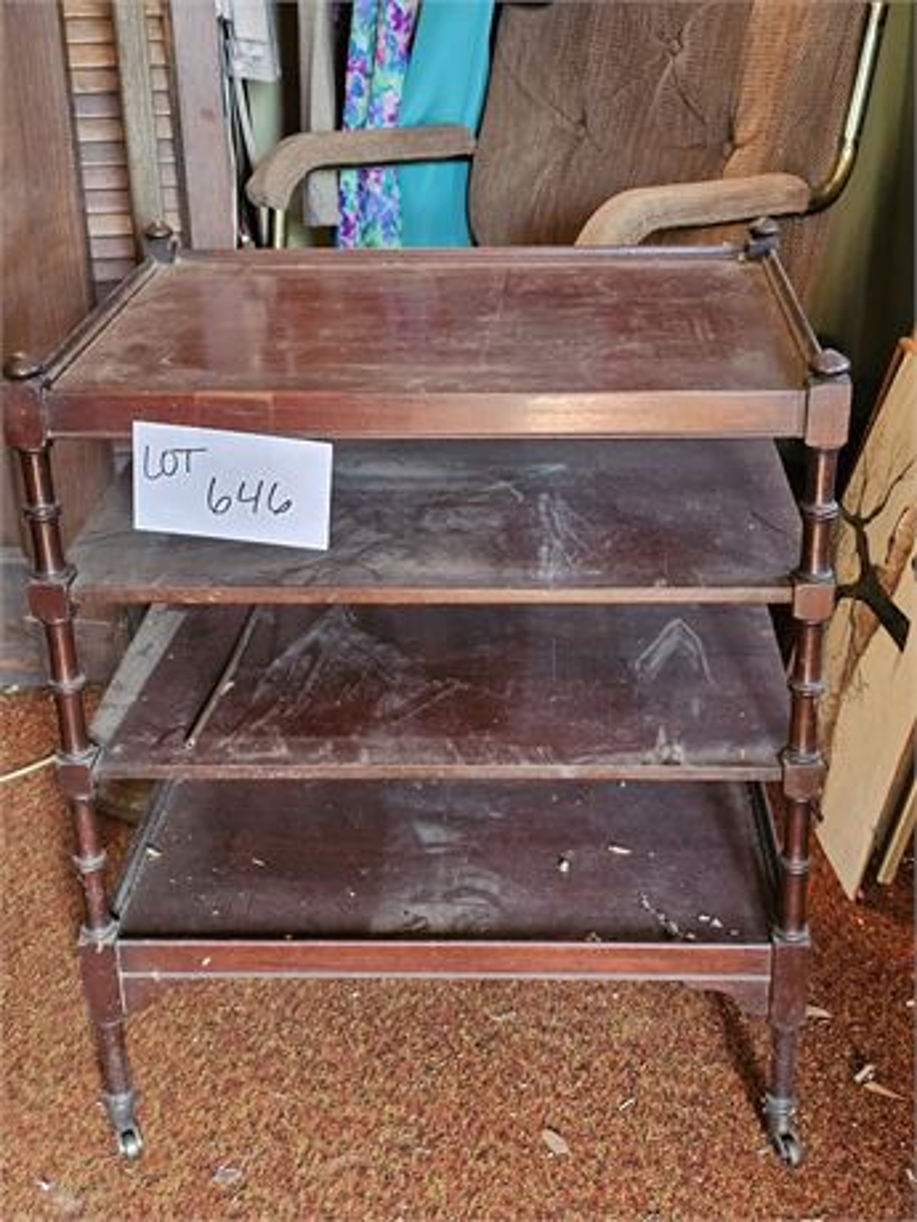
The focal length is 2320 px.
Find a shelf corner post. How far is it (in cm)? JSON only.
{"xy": [806, 742], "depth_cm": 181.9}
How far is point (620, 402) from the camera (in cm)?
171.3
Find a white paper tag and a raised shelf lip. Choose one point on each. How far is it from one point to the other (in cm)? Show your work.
White paper tag: at (232, 484), depth ≈ 178.5 cm
Raised shelf lip: at (434, 413), depth ≈ 171.8 cm
Gap across the image ≈ 16.4 cm
Depth gap = 178.5 - 171.8 = 6.7 cm
Distance = sqrt(gap across the image^2 + depth gap^2) = sqrt(16.4^2 + 6.7^2) = 17.7 cm
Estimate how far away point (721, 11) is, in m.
2.493
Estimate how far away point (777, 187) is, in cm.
232.9
